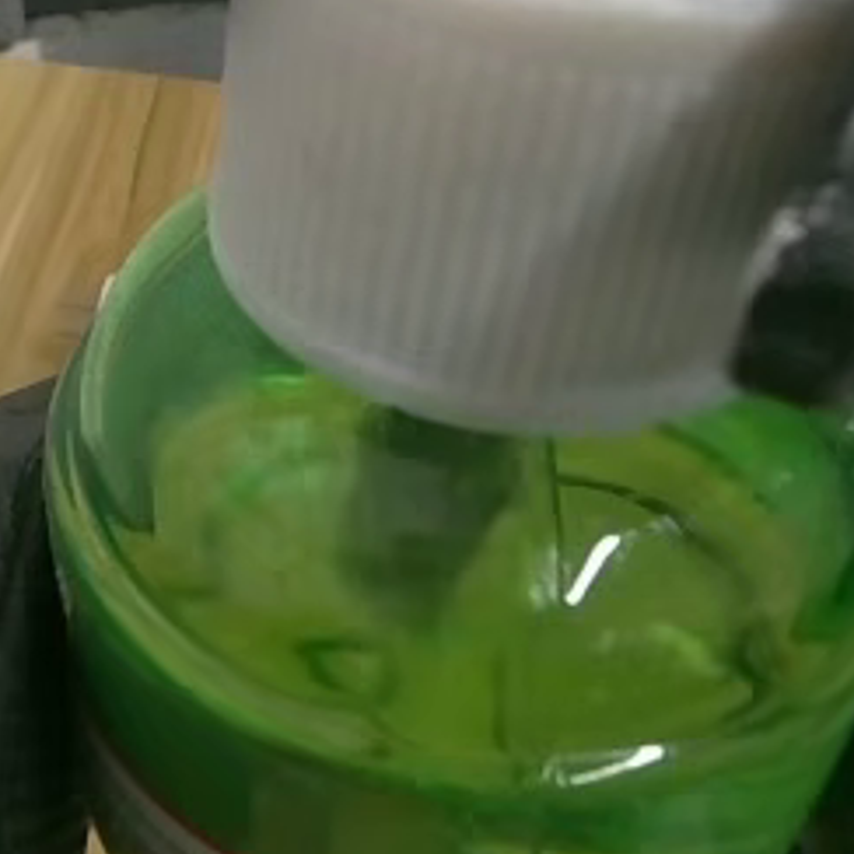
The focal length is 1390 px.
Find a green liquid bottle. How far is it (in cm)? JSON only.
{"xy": [470, 719], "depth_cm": 5.9}
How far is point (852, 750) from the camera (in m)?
0.072
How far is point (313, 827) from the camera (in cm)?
6.2
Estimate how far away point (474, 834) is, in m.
0.060
